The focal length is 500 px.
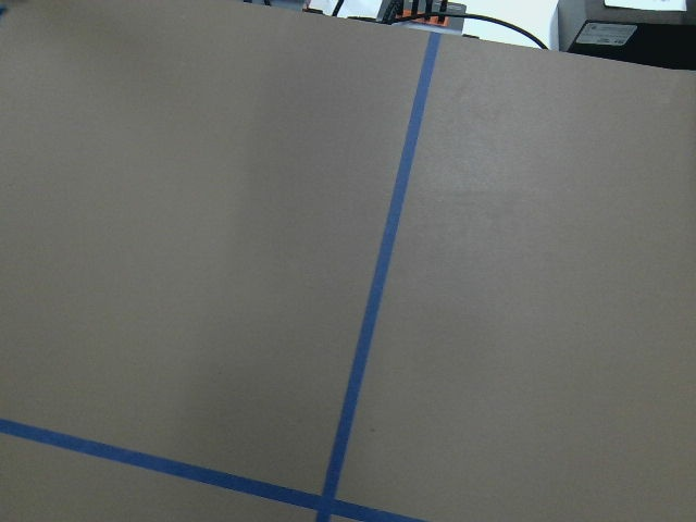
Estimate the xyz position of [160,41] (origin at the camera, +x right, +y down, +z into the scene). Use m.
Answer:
(-0.169, -0.195, 0.450)

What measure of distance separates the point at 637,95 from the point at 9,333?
1.811 feet

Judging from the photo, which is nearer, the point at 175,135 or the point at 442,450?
the point at 442,450

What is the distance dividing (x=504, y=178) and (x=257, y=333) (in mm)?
235

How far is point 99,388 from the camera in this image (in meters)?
0.379

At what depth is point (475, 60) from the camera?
439 millimetres

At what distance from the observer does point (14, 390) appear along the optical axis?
380 millimetres

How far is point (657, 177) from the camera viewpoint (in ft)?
1.350

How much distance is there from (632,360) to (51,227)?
47.0 cm

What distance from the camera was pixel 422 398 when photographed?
37.4 cm

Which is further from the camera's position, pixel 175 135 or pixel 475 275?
pixel 175 135

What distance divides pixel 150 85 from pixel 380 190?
0.223 metres

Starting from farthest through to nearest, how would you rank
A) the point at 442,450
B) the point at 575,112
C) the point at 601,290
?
the point at 575,112 > the point at 601,290 > the point at 442,450

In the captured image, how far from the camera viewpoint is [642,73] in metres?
0.435

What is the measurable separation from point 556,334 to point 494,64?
0.236m

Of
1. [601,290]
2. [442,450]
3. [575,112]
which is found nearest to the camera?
[442,450]

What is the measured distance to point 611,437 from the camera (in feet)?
1.198

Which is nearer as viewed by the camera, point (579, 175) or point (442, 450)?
point (442, 450)

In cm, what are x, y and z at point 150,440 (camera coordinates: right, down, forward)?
(-14.6, 13.4, 37.0)

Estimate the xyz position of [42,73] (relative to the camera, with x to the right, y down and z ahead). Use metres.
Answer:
(-0.271, -0.165, 0.444)

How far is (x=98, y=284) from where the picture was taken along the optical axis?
1.307ft

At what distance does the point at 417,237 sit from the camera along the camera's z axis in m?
0.403

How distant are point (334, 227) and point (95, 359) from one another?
211 mm
